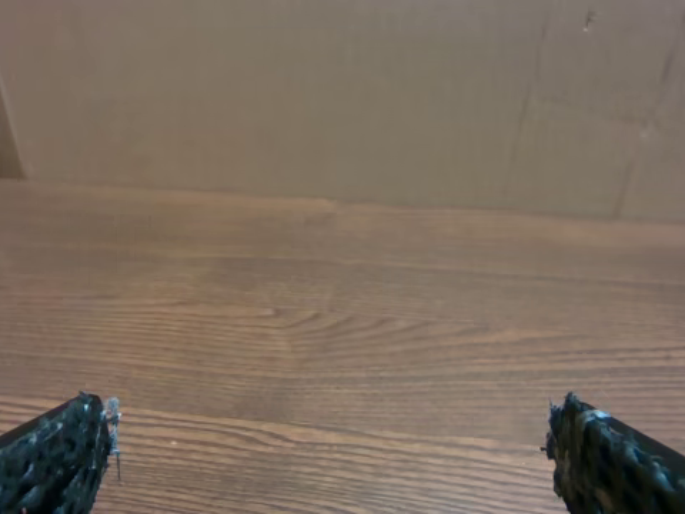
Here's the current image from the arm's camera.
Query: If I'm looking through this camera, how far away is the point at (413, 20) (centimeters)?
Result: Maybe 51.9 centimeters.
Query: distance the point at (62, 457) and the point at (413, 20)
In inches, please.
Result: About 21.5 inches.
